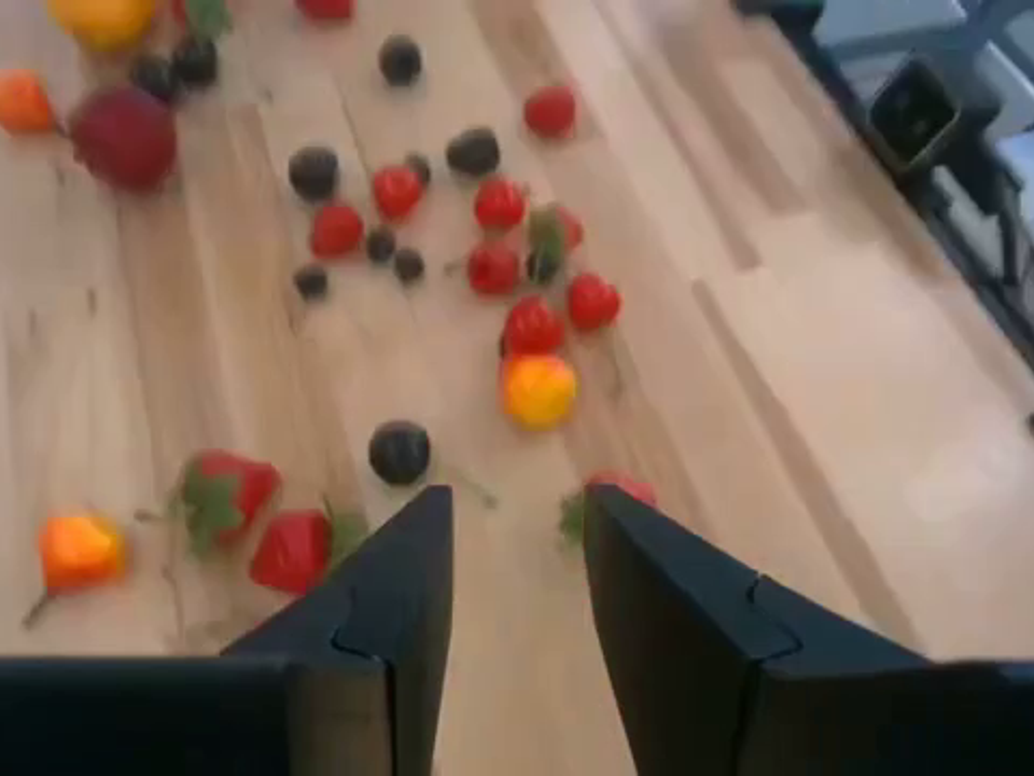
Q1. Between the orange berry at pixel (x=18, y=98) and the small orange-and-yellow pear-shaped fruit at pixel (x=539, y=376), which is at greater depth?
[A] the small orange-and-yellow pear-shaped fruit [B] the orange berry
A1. [B] the orange berry

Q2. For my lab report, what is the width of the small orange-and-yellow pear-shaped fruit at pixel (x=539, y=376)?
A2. 30 millimetres.

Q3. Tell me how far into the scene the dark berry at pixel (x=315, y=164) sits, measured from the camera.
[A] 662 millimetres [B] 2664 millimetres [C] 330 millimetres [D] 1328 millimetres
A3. [C] 330 millimetres

